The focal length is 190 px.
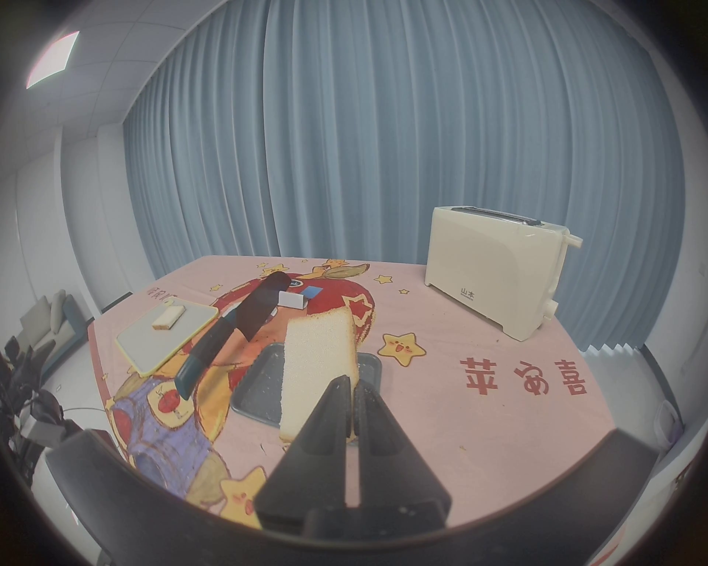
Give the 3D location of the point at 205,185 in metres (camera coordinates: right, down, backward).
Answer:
(-1.161, -0.769, -1.162)

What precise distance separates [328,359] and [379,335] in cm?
18.0

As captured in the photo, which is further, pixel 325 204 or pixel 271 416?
pixel 325 204

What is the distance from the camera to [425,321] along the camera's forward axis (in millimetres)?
285

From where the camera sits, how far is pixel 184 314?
1.077ft

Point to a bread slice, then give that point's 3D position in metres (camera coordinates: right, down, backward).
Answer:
(317,369), at (-0.019, 0.045, -0.095)

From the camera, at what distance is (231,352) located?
0.803 ft

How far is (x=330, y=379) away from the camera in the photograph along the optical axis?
90mm

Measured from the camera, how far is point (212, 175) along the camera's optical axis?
1.11 meters

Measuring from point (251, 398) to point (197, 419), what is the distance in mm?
73

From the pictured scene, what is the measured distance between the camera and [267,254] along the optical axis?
1.23m

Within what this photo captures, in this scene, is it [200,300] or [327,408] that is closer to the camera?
[327,408]

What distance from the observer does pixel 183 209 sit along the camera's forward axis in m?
1.35

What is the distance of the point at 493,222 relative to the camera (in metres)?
0.22

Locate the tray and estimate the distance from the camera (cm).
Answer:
(258, 387), 18.8 cm

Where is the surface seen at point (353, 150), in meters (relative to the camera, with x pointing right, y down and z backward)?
(-0.001, -0.629, -0.797)

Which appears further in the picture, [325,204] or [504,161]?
[325,204]

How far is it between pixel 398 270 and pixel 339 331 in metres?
0.37

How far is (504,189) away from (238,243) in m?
1.68
